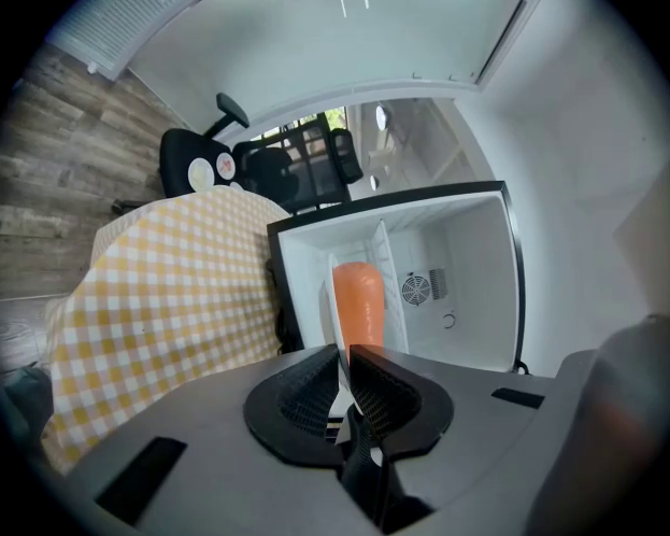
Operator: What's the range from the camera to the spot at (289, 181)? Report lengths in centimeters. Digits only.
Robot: 84.4
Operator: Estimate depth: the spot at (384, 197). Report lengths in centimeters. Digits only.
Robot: 23.1
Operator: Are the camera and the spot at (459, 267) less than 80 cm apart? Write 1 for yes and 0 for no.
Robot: 1
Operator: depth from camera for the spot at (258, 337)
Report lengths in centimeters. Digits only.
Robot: 23.2
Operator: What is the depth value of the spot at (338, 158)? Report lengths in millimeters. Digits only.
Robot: 880
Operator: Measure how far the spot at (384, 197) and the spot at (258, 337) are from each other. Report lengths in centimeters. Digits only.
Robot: 29.3
